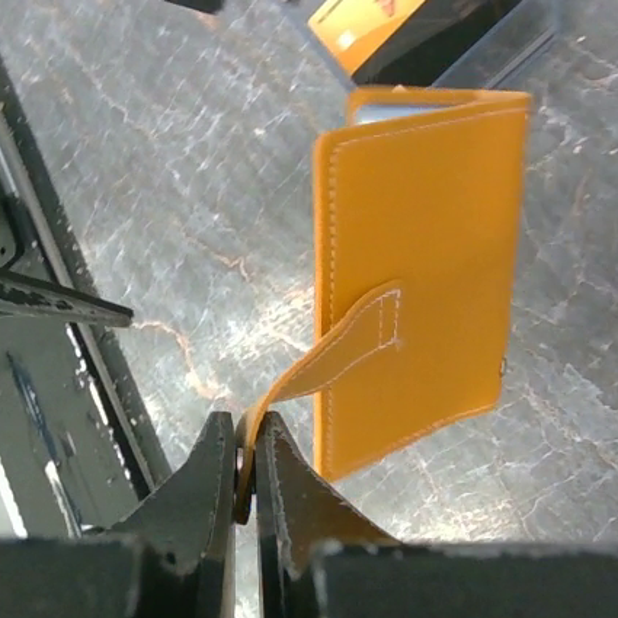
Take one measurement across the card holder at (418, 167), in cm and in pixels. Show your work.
Actual size ≈ 10.8 cm
Edges: (364, 466), (402, 89)
Size in the image = √((402 - 364)² + (466 - 89)²) = 379 px
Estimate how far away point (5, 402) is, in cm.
49.4
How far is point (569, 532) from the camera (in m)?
0.31
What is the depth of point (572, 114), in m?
0.30
